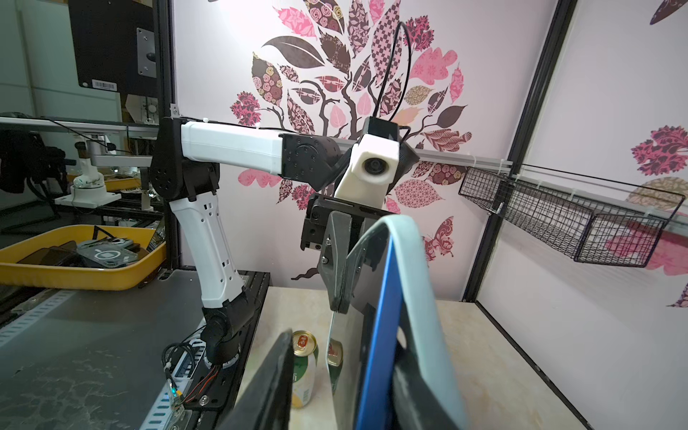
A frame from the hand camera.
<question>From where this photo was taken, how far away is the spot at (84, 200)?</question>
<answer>About 101.1 cm</answer>
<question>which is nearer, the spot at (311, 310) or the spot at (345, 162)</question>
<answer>The spot at (345, 162)</answer>
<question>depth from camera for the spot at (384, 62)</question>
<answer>About 67.3 cm</answer>
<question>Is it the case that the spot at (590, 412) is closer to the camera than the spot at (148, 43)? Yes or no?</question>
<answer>Yes</answer>
